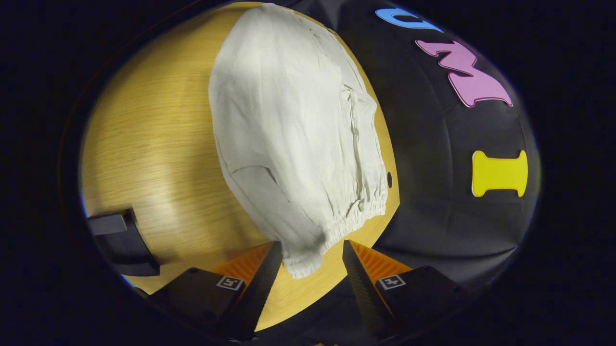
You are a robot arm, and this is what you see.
Compare the depth of the trousers at pixel x=288, y=120 and pixel x=364, y=154. Which is farther?
A) the trousers at pixel x=288, y=120 B) pixel x=364, y=154
B)
Which has the lower depth value, pixel x=255, y=124 or pixel x=188, y=203?
A) pixel x=188, y=203 B) pixel x=255, y=124
A)
How far off is pixel x=326, y=226 from the trousers at pixel x=288, y=120?
A) 14.0 cm B) 3.9 cm C) 7.4 cm
A)
